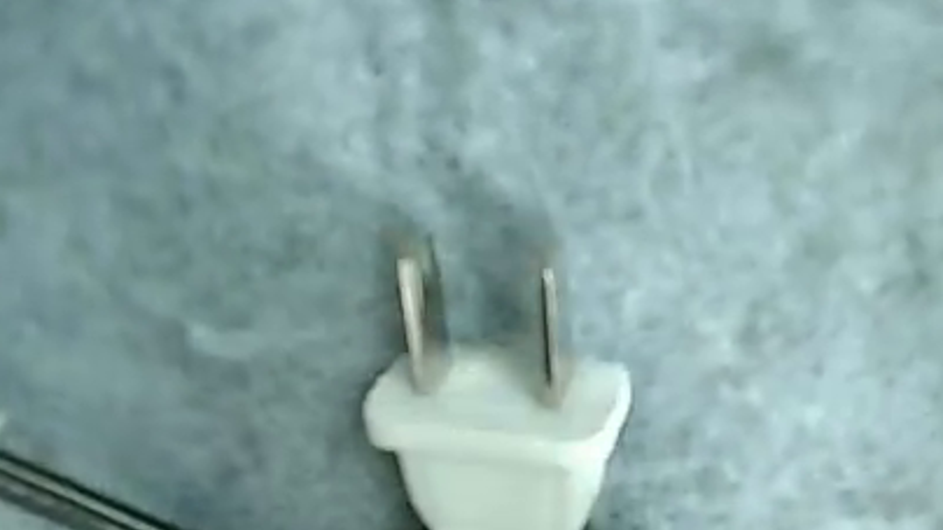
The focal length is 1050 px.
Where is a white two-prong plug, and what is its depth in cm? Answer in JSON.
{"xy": [498, 444], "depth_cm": 9.5}
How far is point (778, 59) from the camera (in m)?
0.093
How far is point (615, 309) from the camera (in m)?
0.103
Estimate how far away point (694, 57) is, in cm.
9.3
